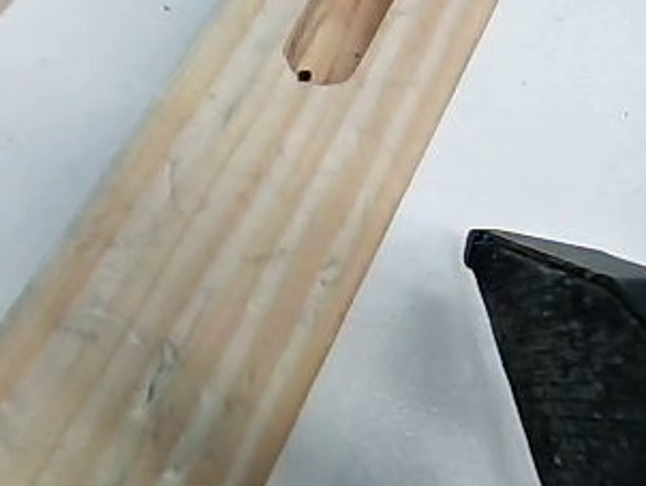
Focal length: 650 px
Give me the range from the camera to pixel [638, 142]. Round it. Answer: approximately 5 in
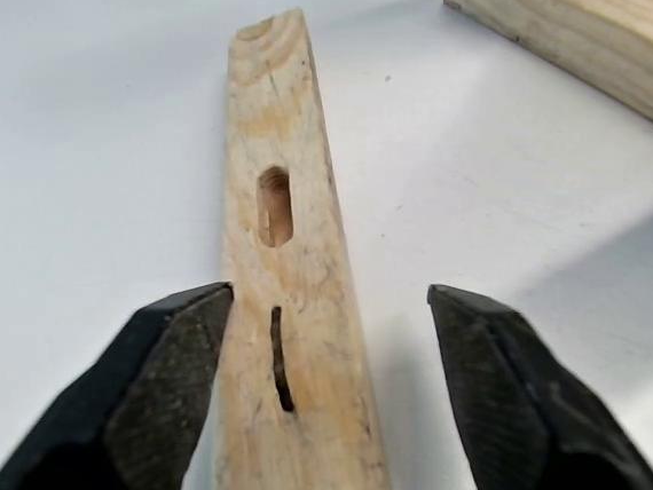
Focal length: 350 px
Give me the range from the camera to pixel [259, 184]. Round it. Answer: approximately 4 in
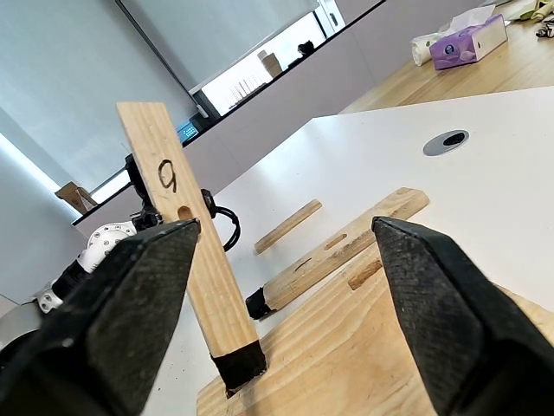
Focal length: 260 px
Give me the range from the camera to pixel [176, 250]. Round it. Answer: approximately 3 in
